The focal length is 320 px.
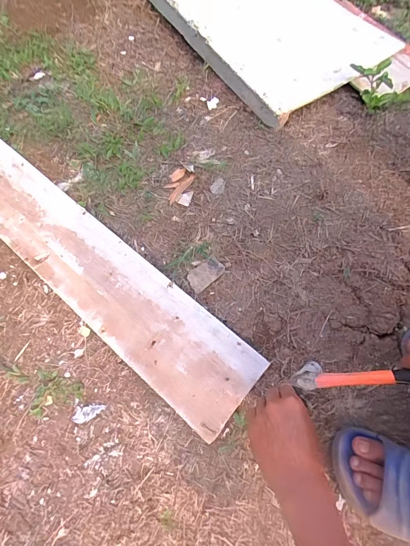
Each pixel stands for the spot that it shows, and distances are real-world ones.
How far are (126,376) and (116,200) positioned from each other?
0.370m

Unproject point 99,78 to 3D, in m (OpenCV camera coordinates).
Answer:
(-0.285, -0.524, 0.871)

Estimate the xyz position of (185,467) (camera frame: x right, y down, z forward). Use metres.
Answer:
(-0.030, 0.300, 0.497)

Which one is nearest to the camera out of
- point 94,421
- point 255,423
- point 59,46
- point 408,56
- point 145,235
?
point 255,423

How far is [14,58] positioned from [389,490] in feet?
4.142

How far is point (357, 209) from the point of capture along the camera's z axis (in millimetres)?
686

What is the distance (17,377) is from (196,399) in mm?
321

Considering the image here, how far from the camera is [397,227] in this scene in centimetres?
65.8

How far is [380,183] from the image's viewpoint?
27.97 inches

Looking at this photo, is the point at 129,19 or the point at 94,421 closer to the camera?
the point at 94,421

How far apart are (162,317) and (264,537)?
0.359 m

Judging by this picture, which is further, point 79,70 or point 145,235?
point 79,70

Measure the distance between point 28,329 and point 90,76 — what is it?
2.232ft

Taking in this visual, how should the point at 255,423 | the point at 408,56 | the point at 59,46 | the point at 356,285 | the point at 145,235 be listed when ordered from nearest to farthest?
the point at 255,423, the point at 356,285, the point at 145,235, the point at 408,56, the point at 59,46

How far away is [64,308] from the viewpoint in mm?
613

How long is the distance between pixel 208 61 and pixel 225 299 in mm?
644

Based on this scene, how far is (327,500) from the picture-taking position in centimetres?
33.4

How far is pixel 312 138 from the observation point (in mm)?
772

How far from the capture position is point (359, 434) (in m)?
0.486

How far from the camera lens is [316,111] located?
799 millimetres

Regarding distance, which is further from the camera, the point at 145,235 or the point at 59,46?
the point at 59,46

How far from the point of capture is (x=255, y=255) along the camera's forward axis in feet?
2.116

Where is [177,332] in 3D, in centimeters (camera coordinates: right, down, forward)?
(-4.8, 10.4, 57.1)
